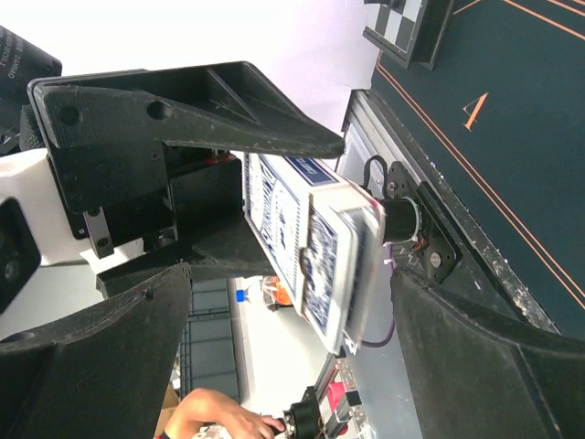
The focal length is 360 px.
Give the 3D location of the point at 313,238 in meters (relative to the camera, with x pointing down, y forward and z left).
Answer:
(0.006, 0.139, -0.008)

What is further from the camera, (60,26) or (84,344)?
(60,26)

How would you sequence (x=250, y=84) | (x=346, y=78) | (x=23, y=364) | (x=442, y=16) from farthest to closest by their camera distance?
(x=346, y=78) > (x=442, y=16) > (x=250, y=84) > (x=23, y=364)

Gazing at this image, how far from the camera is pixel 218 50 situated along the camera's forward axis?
589mm

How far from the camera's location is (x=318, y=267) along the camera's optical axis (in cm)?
13.9

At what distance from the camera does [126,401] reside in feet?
0.30

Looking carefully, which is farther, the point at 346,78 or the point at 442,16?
the point at 346,78

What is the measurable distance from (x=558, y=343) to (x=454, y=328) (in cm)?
2.4

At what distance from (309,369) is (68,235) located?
2.26 meters

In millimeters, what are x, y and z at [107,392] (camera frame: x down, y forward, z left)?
(40, 83, 43)

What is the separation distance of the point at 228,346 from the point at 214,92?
2332mm

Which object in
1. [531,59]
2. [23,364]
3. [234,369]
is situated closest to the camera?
[23,364]

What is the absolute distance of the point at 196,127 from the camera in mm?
151

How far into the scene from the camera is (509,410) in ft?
0.22

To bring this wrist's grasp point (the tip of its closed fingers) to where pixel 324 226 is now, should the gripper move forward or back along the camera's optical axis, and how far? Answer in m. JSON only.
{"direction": "back", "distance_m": 0.020}

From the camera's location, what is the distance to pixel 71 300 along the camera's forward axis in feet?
9.46

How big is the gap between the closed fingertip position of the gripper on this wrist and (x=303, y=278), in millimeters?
8

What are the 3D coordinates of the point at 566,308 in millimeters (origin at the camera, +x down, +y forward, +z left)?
(74, 309, -238)

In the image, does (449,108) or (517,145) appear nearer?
(517,145)

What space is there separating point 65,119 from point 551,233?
0.37 metres

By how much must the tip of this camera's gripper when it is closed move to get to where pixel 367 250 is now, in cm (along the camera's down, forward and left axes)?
(-1.1, -2.9, -2.7)

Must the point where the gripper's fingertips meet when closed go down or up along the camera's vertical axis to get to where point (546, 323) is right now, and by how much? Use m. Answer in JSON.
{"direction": "down", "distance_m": 0.074}

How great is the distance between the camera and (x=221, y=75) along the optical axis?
0.597ft

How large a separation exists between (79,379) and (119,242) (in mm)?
140

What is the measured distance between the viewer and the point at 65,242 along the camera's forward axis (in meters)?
0.18

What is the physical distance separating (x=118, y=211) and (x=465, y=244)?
38.8cm

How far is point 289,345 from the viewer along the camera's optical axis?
7.668 feet
